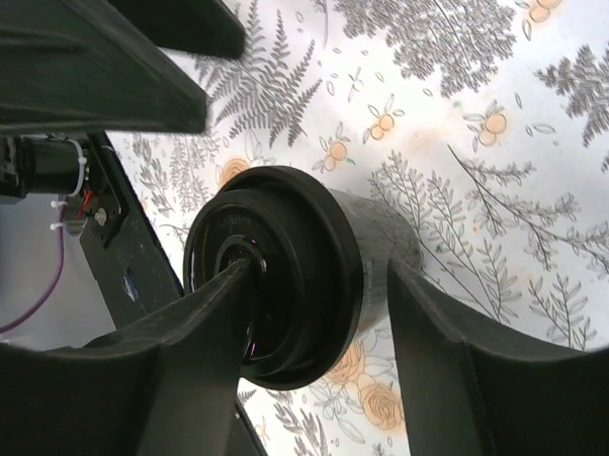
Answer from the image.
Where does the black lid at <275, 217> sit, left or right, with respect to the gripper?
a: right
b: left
b: left
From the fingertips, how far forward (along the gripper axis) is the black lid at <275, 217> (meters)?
0.007 metres
